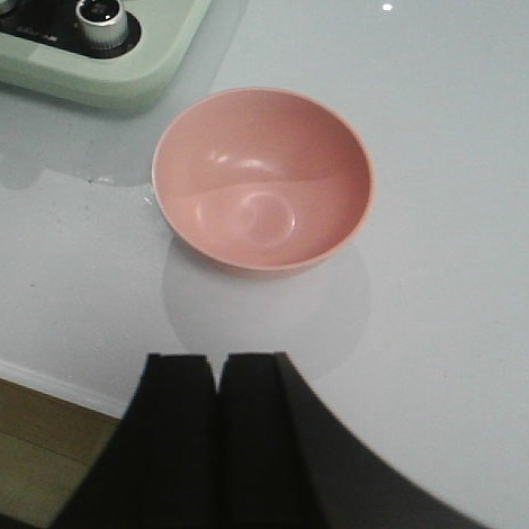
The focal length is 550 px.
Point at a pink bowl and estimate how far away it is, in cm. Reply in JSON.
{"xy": [263, 179], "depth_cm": 38.9}
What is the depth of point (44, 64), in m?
0.37
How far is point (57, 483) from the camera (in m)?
1.00
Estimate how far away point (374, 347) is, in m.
0.35
